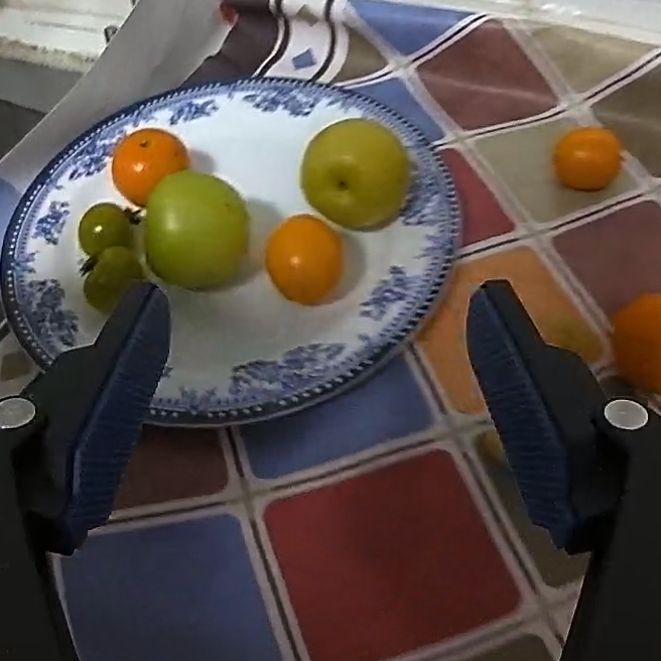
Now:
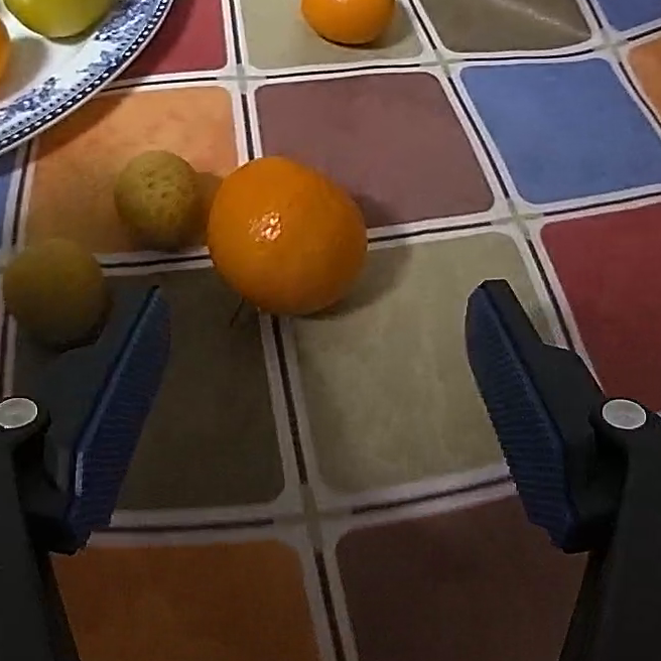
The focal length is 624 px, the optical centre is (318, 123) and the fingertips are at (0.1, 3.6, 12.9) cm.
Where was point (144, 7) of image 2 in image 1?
[433, 188]
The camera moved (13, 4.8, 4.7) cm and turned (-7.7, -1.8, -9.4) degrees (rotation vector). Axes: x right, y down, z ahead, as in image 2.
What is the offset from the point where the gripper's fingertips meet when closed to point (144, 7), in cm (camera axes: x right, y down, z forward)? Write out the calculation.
In image 1: (433, 188)
Lens distortion: small
With the camera's turn undone = (433, 188) rotated by (7.7, 1.8, 9.4) degrees = (447, 124)
Shift in x = 447 - 144 = 303 px
Pixels from centre = 447 - 318 = 129 px
Depth = (focal length * move right - pixels from centre * move ahead) / shift = (624 * 13 - 129 * 4.7) / 303 = (8112 - 606.3) / 303 = 7505.7 / 303 = 24.8 cm
Right of the camera ~ -7.2 cm
Down from the camera ~ -4.8 cm
Offset = (right, down, depth) - fingertips = (-7.2, -4.8, 24.8) - (0.1, 3.6, 12.9) = (-7.3, -8.4, 11.9) cm
If I closed now, would that point be between the fingertips? no
